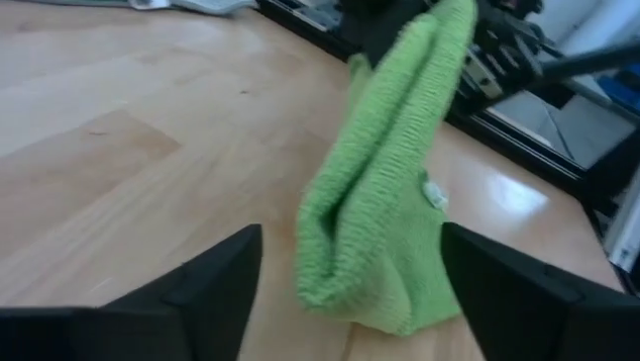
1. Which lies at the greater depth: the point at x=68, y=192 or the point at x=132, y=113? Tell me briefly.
The point at x=132, y=113 is deeper.
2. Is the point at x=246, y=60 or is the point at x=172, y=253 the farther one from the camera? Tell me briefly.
That would be the point at x=246, y=60.
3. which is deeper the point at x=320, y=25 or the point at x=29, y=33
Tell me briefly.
The point at x=320, y=25.
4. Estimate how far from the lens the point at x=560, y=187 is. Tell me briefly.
Close to 42.0 centimetres.
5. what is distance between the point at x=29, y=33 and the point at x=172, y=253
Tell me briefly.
Somewhere around 20.2 centimetres.
